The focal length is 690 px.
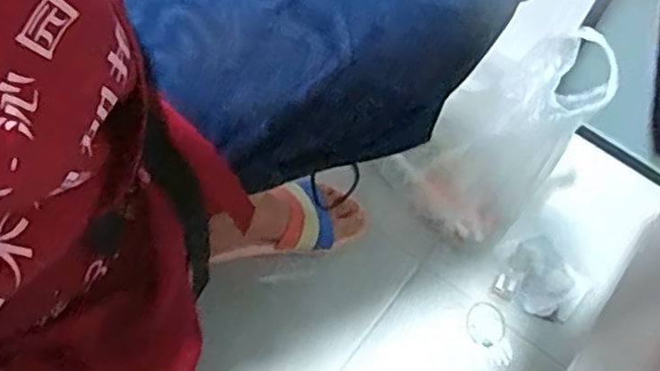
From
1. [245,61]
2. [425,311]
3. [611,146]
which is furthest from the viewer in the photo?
[611,146]

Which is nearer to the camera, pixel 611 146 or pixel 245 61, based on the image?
pixel 245 61

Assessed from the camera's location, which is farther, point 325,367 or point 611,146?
point 611,146

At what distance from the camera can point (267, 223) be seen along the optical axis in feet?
2.808

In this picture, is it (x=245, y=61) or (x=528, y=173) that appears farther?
(x=528, y=173)

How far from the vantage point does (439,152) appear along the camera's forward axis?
86.4cm

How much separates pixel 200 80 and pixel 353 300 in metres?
0.448

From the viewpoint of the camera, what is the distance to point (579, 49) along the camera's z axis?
2.438 ft

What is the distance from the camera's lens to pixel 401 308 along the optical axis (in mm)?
902

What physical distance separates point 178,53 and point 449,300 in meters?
0.516

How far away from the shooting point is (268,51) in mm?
542

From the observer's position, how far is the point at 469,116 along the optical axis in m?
0.825

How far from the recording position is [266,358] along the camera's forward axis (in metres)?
0.871

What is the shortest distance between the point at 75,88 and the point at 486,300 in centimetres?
69.8

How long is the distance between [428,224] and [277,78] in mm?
441

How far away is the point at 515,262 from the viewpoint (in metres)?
0.912

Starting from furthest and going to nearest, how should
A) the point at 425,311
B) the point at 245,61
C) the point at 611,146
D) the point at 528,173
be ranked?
the point at 611,146 → the point at 425,311 → the point at 528,173 → the point at 245,61

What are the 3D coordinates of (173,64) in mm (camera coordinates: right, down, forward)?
(-126, -97, 544)

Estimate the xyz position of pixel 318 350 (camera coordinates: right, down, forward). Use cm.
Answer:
(-1.6, 20.8, 88.2)

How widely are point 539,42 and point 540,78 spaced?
4.0cm

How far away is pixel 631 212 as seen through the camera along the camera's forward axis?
3.201 feet

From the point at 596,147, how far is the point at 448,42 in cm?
53.6

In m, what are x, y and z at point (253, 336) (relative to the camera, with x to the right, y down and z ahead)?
(-0.097, 0.190, 0.879)
